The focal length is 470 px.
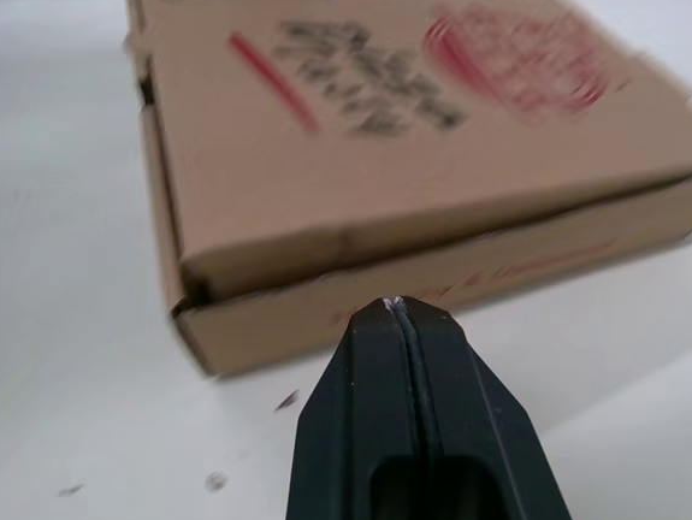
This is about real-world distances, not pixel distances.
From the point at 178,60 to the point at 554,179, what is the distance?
0.12m

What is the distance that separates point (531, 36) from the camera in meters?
0.19

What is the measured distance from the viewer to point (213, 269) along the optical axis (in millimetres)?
113

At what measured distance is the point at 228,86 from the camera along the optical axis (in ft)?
0.48

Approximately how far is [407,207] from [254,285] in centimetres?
4.4

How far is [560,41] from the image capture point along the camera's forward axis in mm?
188

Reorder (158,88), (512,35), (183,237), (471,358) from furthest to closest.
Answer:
1. (512,35)
2. (158,88)
3. (183,237)
4. (471,358)

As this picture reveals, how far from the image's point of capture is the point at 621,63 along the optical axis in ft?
0.60

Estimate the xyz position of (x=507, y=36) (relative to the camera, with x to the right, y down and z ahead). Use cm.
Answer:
(6.4, -8.9, 18.6)

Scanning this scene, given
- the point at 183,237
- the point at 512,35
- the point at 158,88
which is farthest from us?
the point at 512,35

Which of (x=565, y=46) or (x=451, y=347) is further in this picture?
(x=565, y=46)

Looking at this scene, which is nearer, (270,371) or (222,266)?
(222,266)

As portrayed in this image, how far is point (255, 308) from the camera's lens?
124 mm

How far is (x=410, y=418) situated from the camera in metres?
0.06

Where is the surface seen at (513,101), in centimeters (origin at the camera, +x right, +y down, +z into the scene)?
(5.8, -5.4, 16.0)

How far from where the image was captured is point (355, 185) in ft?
0.41

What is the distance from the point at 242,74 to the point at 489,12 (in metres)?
0.11

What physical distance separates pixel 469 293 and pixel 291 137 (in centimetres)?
7.9

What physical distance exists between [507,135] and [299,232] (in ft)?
0.26

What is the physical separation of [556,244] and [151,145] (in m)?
0.13

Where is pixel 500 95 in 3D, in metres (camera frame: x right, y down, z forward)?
(0.053, -0.057, 0.162)

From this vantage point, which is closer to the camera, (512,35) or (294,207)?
(294,207)

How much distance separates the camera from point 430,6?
7.58 inches
